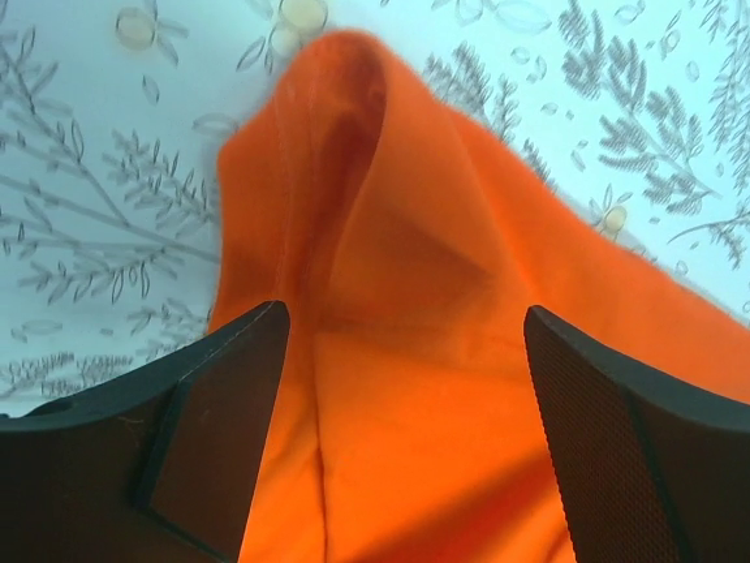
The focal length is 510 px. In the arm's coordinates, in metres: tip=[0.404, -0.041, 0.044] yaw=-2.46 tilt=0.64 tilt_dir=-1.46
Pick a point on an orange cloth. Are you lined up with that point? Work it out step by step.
Orange cloth: at (406, 237)
Where the gripper would land if it went straight down: (382, 294)
Error right in the picture ≈ 0.007 m
Error up in the picture ≈ 0.019 m
Picture right, in the arm's axes = (cos(yaw), sin(yaw)) = (cos(-2.46), sin(-2.46)) = (-0.777, -0.630)
Picture up, in the arm's axes = (-sin(yaw), cos(yaw)) = (0.630, -0.777)
Move = error right × picture right + error up × picture up = 0.007 × (-0.777, -0.630) + 0.019 × (0.630, -0.777) = (0.007, -0.019) m
Goal = tip + move = (0.404, -0.041) + (0.007, -0.019) = (0.411, -0.060) m
Distance to move = √(0.007² + (-0.019)²) = 0.02025 m
Lined up (within 0.02 m)? 0.02025 ≥ 0.02, so no
